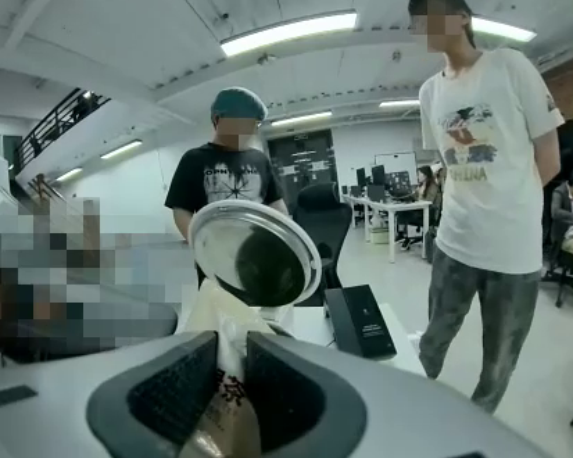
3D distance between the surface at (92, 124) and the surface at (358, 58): 4.57m
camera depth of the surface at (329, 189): 1.33m
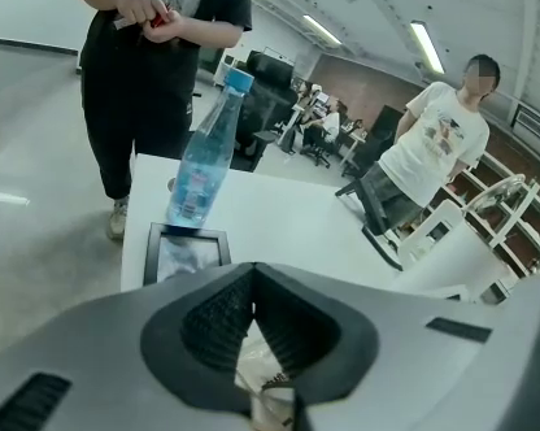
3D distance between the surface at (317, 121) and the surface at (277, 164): 1.25m
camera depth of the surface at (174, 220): 0.28m
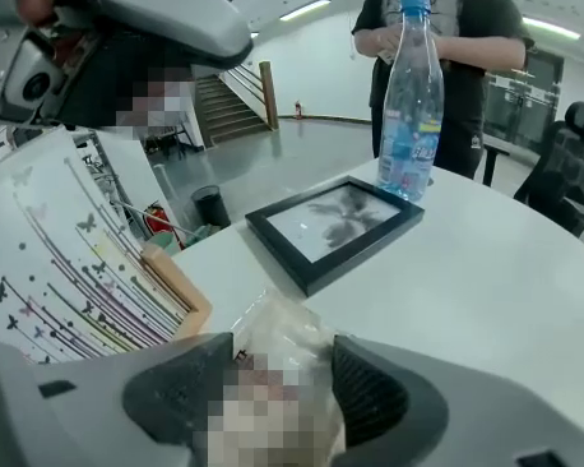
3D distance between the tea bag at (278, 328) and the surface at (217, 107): 4.23m
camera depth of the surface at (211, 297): 0.14m
